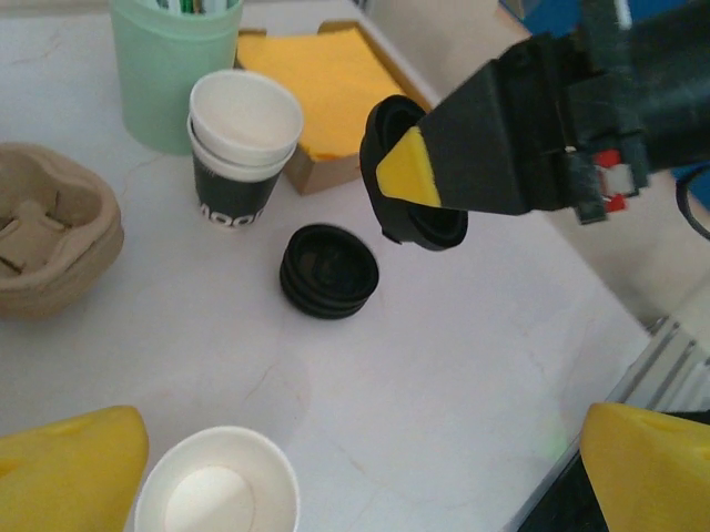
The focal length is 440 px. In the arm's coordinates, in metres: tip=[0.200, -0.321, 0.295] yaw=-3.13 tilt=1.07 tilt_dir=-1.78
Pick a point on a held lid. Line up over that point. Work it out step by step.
Held lid: pixel (432, 227)
Spot straight below the gripper: (224, 513)
Gap right in the picture ≈ 0.062 m
Gap up in the picture ≈ 0.116 m
Picture right, in the arm's axes = (cos(yaw), sin(yaw)) = (cos(-3.13), sin(-3.13)) = (-1.000, -0.012)
Picture up, in the arm's axes = (-sin(yaw), cos(yaw)) = (0.012, -1.000)
Move = gap right · picture right + gap up · picture up = 0.062 · (-1.000, -0.012) + 0.116 · (0.012, -1.000) = (-0.061, -0.117) m
Goal = tip + move = (0.200, -0.321) + (-0.061, -0.117) = (0.139, -0.438) m
Length of the move = √((-0.061)² + (-0.117)²) = 0.132 m
Lined up before the move (within 0.02 m)? 0.132 ≥ 0.02, so no
